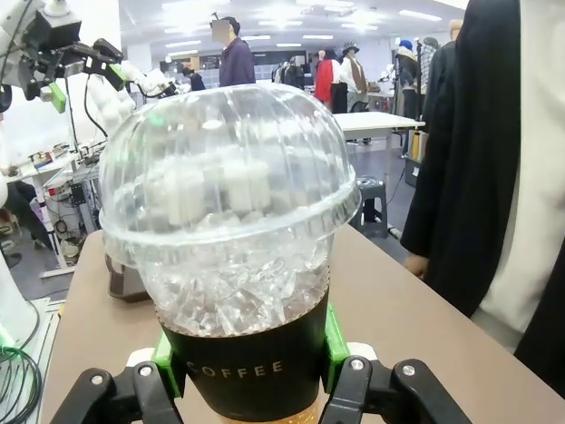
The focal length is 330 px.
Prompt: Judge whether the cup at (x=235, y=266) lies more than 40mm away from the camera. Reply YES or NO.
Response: YES

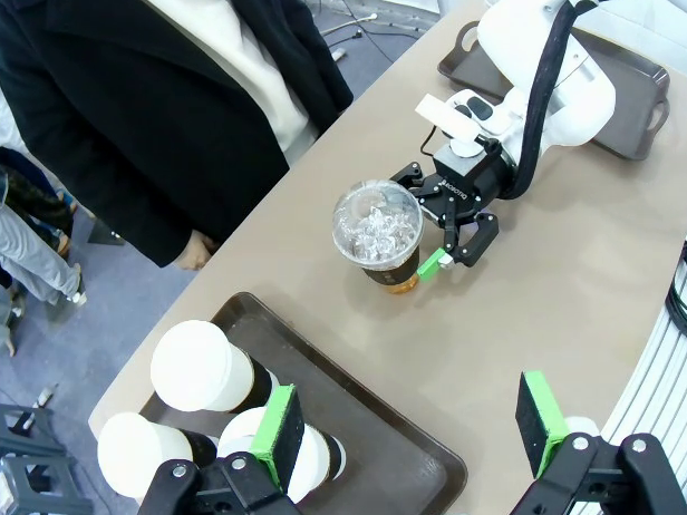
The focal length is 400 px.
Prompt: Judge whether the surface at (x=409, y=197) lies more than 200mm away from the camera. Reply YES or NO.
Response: YES

